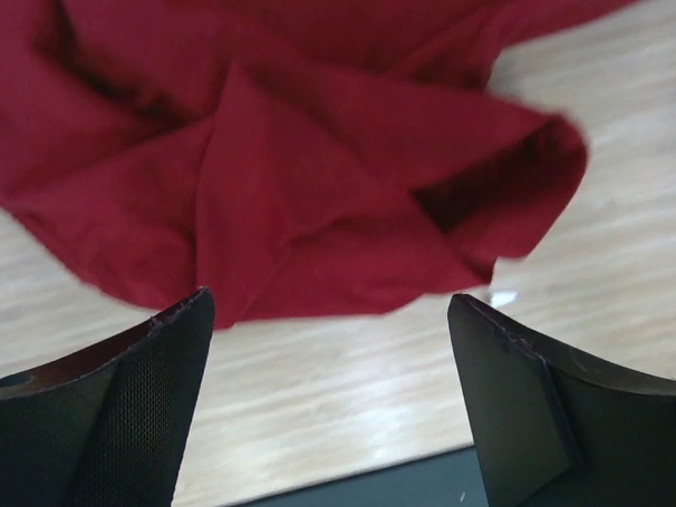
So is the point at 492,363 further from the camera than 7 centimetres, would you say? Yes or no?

yes

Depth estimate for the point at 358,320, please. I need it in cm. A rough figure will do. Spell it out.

twenty-three centimetres

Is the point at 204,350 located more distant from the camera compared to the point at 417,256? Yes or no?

no

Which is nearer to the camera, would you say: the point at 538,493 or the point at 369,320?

the point at 538,493

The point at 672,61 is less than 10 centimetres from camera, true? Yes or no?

no

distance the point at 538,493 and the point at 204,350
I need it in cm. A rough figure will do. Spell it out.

ten centimetres

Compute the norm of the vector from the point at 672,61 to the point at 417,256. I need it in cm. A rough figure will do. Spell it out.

fourteen centimetres

